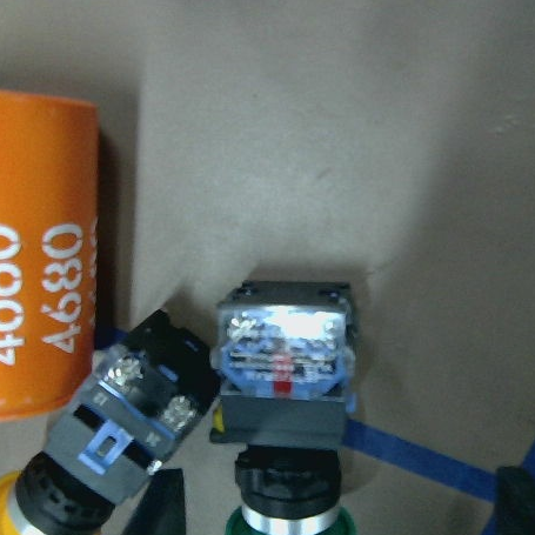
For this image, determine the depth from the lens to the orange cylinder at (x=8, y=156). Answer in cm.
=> 12
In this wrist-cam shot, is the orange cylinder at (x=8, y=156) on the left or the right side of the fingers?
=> left
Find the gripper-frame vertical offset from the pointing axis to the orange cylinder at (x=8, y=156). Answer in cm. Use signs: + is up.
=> 9
